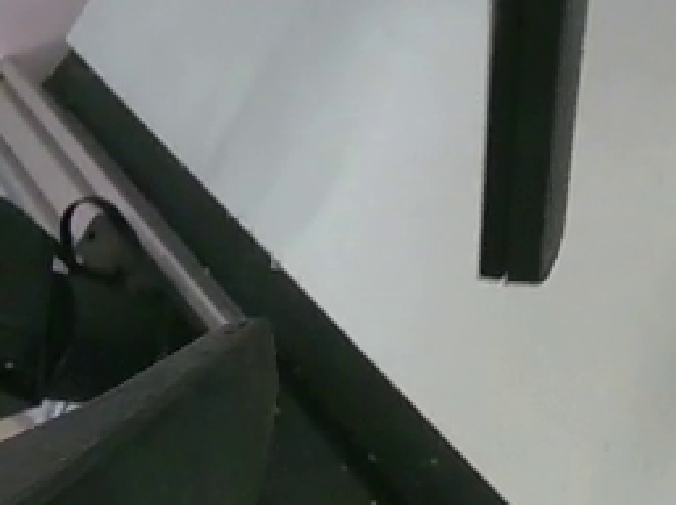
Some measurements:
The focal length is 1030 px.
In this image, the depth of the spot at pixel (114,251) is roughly 60.9 centimetres.
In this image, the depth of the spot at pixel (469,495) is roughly 42.2 centimetres.
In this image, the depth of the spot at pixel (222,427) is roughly 13.2 centimetres.
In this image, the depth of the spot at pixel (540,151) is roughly 14.3 centimetres.
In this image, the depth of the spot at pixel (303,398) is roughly 49.6 centimetres.
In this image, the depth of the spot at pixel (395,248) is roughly 47.8 centimetres.
